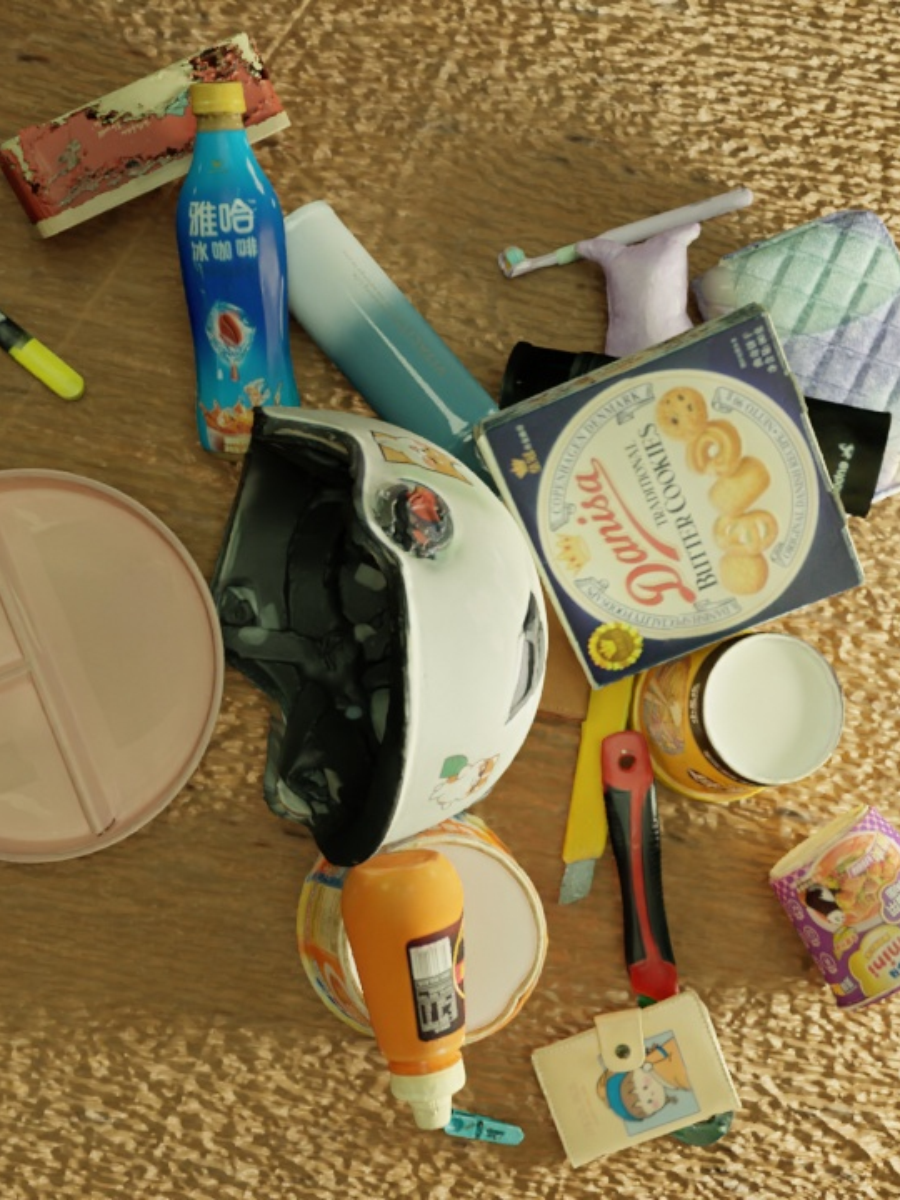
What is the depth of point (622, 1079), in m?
0.956
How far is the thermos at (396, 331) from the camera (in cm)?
96.1
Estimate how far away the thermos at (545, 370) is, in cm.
98.2
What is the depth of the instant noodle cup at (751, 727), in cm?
97.4
